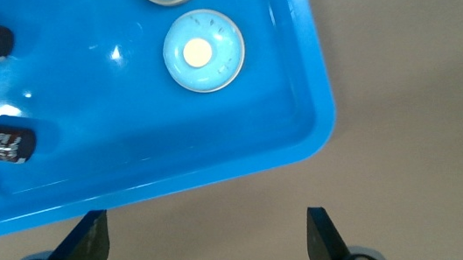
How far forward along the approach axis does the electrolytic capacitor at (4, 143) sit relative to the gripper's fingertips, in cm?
roughly 11.0 cm
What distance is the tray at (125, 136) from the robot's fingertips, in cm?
roughly 15.5 cm
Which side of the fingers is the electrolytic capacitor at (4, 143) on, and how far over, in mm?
left by 170 mm
